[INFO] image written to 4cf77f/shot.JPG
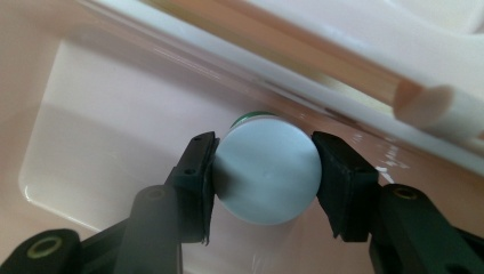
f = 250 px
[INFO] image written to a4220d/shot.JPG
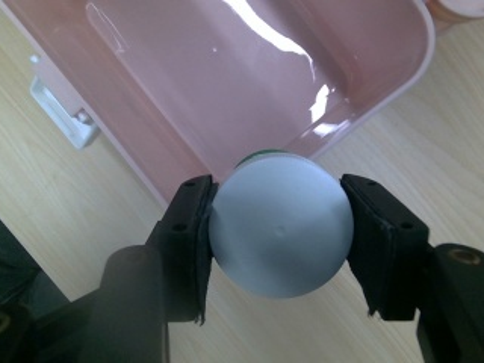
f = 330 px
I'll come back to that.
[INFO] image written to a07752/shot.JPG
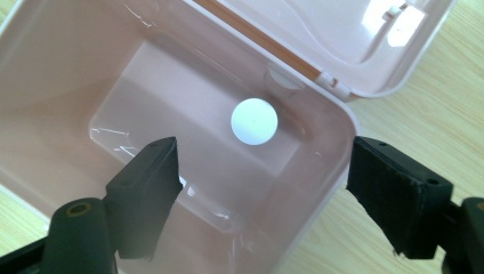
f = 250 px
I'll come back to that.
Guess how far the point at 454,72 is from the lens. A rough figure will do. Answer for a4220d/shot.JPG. 11 inches
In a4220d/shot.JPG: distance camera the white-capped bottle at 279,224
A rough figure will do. 3 inches
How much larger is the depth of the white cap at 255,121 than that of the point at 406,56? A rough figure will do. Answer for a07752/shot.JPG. 2 inches
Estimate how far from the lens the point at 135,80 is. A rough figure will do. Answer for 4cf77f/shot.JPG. 7 inches
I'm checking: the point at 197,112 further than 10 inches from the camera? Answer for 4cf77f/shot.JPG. no
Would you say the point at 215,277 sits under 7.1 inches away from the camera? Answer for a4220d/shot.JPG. no
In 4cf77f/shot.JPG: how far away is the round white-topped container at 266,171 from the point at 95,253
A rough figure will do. 2 inches
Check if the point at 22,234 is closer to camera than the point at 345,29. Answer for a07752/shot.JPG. no
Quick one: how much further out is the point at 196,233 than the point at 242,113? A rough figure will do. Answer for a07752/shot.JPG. 2 inches
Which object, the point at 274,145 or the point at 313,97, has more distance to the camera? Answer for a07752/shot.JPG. the point at 274,145
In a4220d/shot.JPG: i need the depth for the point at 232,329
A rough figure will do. 12 inches
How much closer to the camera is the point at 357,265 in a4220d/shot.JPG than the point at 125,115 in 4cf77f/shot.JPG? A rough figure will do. 4 inches
